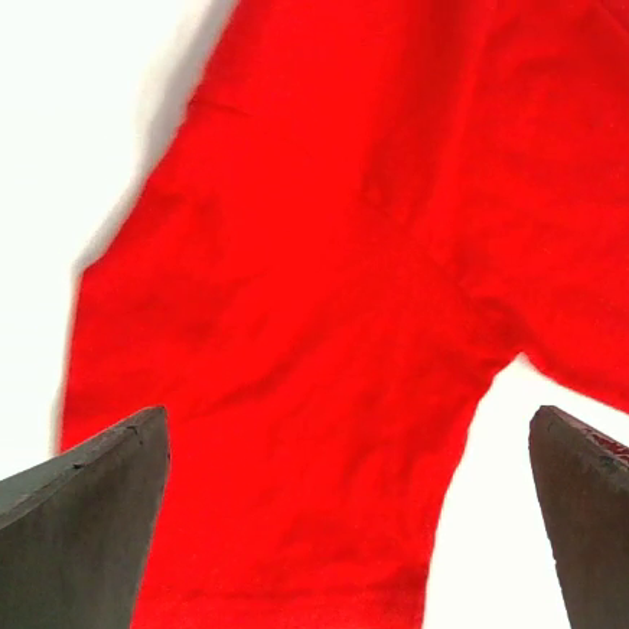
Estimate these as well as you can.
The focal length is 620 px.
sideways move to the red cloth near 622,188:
13.4 cm to the right.
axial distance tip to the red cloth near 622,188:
17.3 cm.
